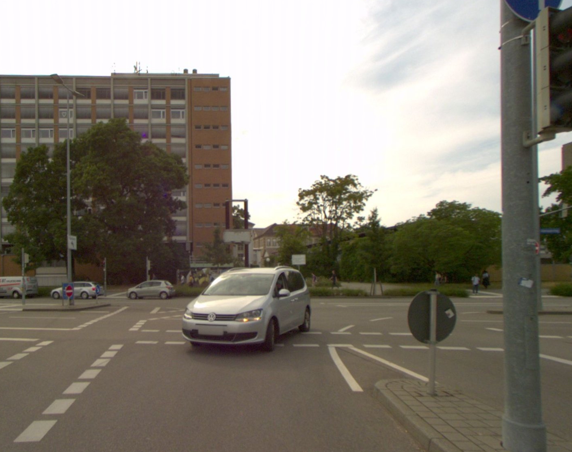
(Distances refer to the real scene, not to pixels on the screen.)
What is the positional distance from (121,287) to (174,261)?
8.84 metres

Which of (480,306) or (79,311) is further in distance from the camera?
(480,306)

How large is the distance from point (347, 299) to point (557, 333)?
1647 cm

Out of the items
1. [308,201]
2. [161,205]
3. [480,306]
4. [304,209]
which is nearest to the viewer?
[480,306]

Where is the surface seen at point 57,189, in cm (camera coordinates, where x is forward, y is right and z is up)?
(3397, -2324, 400)

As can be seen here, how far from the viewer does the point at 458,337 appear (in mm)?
4537

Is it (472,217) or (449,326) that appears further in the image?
(472,217)

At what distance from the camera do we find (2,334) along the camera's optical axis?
8.82m

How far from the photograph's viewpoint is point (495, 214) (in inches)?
1429

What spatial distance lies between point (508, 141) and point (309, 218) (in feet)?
190

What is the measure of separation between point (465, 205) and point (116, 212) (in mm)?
33429

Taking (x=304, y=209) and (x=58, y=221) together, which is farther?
(x=304, y=209)

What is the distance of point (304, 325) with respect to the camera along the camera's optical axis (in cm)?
961

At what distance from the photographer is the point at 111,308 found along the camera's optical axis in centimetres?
1783

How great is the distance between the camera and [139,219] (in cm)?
4164

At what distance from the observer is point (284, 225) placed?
69.6m

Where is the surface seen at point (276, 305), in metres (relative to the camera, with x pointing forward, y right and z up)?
(7.71, -0.26, -1.65)

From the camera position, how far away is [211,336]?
6.70 metres

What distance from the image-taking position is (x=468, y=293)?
3054cm

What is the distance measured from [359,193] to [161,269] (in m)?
33.4

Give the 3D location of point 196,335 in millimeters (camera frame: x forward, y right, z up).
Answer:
(6257, -1597, -1939)

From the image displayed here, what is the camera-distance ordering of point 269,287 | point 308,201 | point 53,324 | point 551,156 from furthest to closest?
point 308,201 > point 53,324 > point 269,287 > point 551,156

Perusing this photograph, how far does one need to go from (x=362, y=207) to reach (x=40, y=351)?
54252 mm
